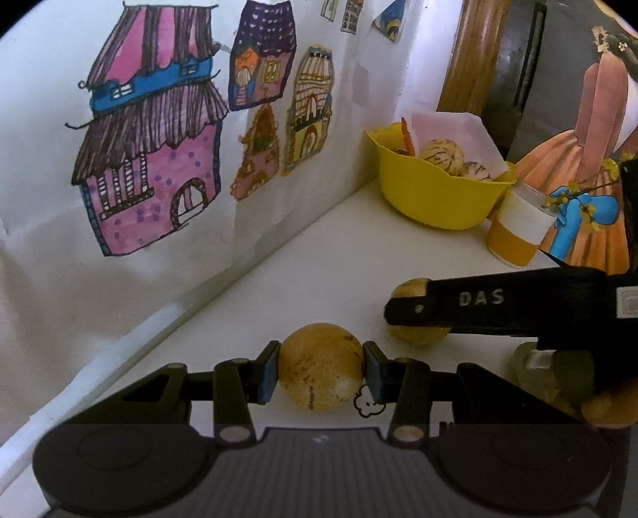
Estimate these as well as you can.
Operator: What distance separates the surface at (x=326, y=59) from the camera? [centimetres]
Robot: 18.8 centimetres
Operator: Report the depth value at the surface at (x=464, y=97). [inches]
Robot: 14.7 inches
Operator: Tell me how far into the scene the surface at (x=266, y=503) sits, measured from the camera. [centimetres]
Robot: 3.9 centimetres
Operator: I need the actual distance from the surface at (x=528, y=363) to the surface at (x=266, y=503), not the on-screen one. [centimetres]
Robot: 25.6 centimetres
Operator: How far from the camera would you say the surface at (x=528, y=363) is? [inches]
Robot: 8.1 inches
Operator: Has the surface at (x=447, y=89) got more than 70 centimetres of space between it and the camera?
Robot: no
